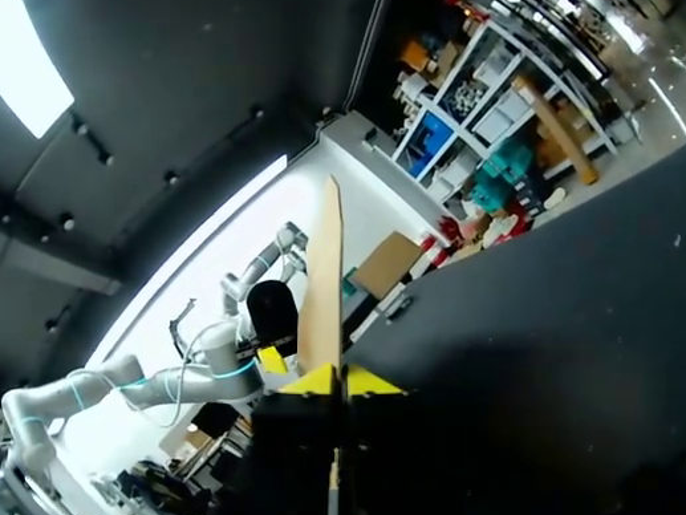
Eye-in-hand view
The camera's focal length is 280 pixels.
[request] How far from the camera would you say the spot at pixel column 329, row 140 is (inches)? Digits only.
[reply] 141.5
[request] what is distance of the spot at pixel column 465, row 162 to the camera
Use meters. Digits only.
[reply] 2.670
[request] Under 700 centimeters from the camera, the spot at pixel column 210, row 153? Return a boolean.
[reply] True
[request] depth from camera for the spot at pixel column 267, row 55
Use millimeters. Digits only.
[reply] 2331
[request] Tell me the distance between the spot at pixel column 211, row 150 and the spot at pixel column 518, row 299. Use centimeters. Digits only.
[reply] 371.8
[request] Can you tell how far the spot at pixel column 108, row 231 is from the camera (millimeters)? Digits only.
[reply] 2444
